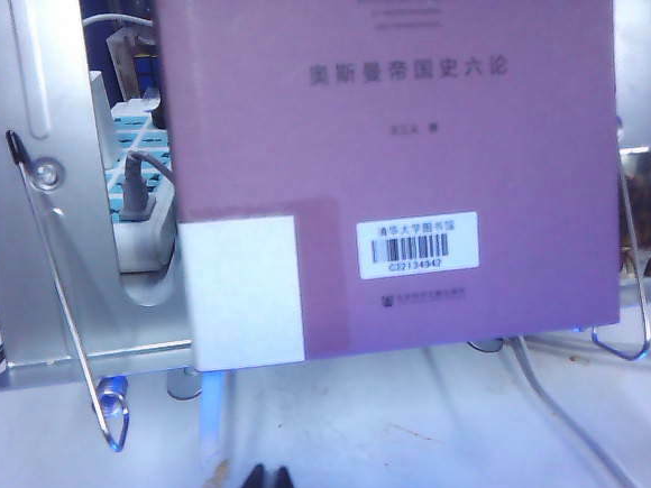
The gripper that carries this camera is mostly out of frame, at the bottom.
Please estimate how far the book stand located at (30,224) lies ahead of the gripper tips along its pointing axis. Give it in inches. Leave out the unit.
4.0
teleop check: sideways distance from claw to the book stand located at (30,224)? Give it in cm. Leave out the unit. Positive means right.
-9.5
